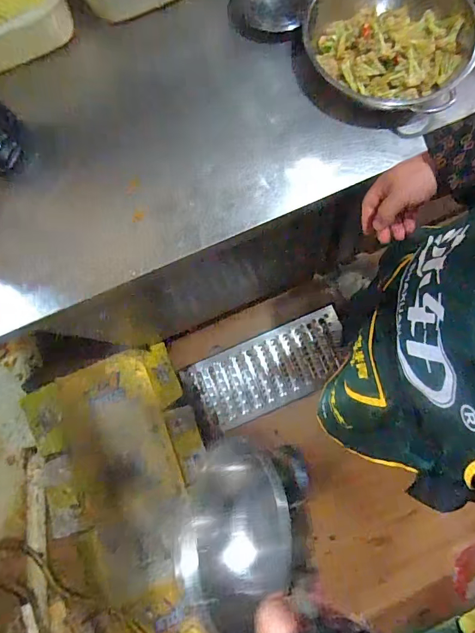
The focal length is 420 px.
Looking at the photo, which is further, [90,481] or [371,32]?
[90,481]

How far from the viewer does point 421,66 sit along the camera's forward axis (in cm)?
66.5

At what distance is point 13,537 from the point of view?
1.387 meters

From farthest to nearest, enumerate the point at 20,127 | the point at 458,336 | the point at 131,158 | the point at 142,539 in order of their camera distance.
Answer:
the point at 142,539 → the point at 131,158 → the point at 20,127 → the point at 458,336

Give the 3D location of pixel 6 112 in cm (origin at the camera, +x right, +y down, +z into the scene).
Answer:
(-38.2, -35.3, 73.5)

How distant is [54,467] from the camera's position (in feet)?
4.586

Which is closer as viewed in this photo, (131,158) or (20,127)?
(20,127)

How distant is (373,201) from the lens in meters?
0.525

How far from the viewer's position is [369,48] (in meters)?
0.648

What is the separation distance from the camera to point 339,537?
4.329ft

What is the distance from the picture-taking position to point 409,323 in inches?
14.33

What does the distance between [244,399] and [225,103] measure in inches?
38.54

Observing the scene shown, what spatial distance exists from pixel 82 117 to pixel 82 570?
121.1 cm

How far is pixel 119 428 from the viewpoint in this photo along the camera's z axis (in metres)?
1.382

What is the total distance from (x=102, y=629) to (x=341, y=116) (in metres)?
1.449

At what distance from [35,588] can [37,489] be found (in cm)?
25.3

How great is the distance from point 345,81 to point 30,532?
4.879 feet

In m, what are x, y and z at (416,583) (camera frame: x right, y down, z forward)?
(0.538, 0.772, 1.250)

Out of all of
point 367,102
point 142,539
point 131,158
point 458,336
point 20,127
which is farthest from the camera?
point 142,539

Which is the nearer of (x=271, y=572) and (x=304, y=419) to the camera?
(x=271, y=572)

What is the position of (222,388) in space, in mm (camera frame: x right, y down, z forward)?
(-34, 238, 1510)

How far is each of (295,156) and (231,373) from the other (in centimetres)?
93.6

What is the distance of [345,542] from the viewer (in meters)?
1.312
